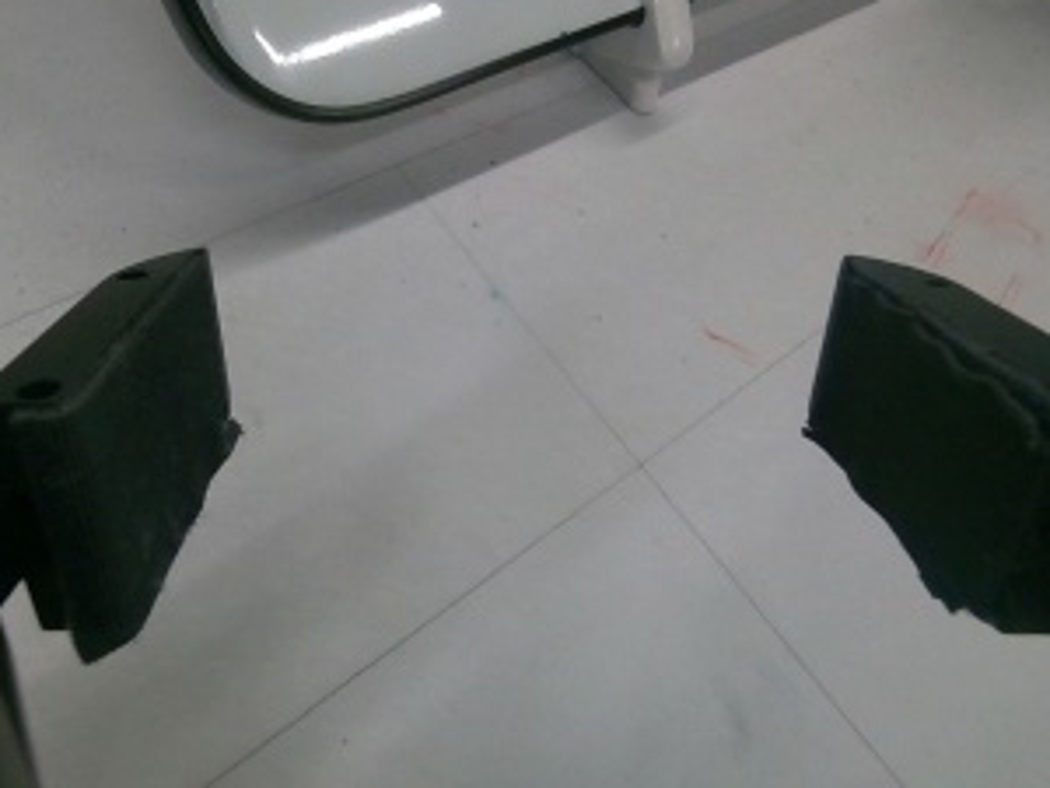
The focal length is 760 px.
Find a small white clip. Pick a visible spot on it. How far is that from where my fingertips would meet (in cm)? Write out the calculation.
Where the fingertips would meet: pixel (509, 335), depth ~ 10.8 cm
Small white clip: pixel (638, 54), depth ~ 20.1 cm
Ahead = object depth - fingertip depth = 20.1 - 10.8 = 9.3 cm
Right of the fingertips ~ 3.8 cm
Down from the fingertips ~ -7.9 cm
Distance = sqrt(ahead**2 + right**2 + down**2) = sqrt(9.3**2 + 3.8**2 + (-7.9)**2) = 12.8 cm
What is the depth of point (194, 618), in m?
0.130
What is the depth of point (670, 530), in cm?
15.6
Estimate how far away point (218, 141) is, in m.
0.181
